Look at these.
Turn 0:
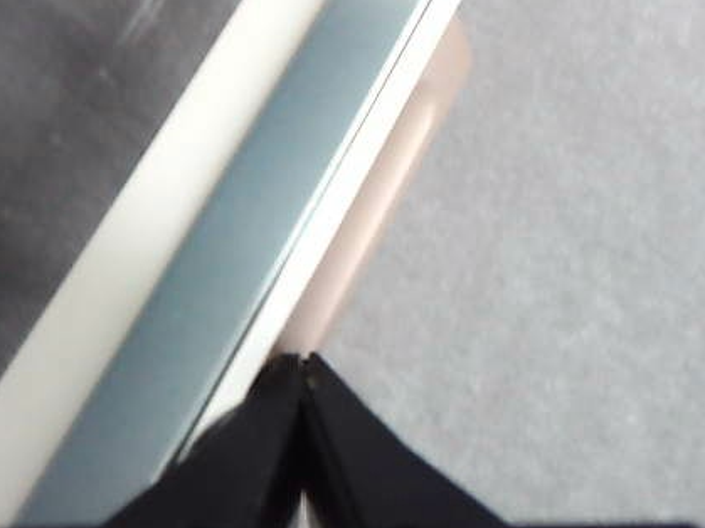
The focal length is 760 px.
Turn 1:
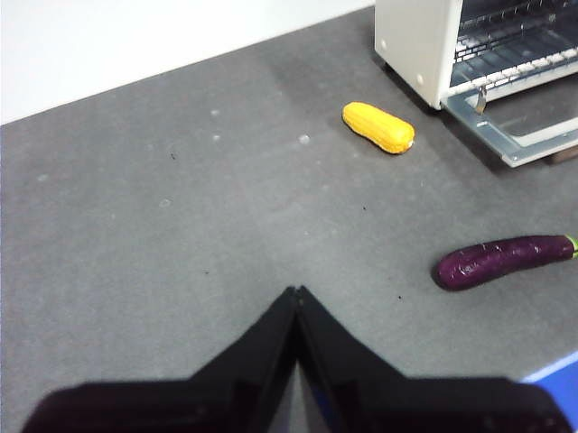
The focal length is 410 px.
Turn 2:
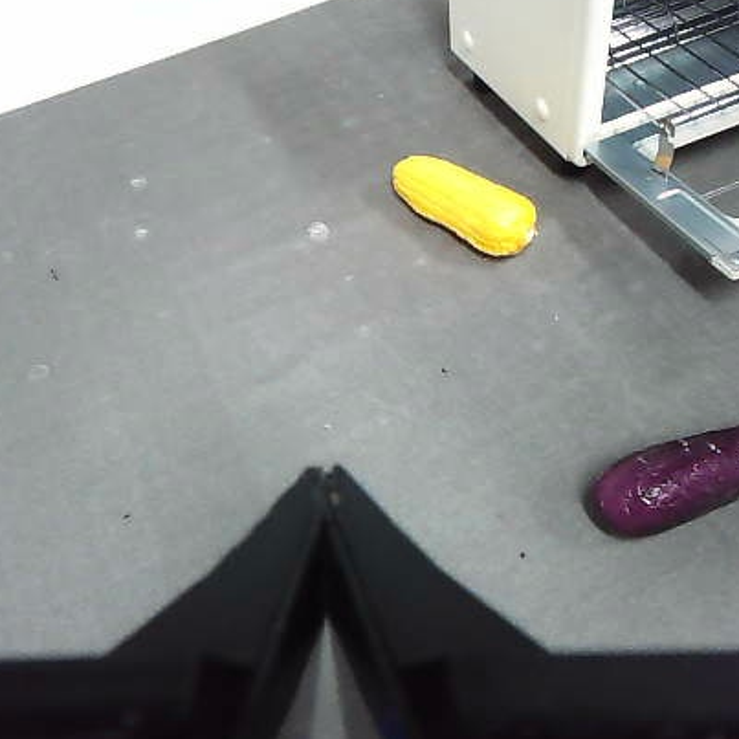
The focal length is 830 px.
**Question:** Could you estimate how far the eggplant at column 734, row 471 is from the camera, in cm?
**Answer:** approximately 42.3 centimetres

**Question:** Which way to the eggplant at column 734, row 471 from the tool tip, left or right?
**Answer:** right

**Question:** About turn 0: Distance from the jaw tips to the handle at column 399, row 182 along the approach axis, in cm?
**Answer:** approximately 3.5 centimetres

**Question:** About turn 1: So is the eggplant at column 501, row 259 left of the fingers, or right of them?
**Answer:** right

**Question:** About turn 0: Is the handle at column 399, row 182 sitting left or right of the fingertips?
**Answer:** right

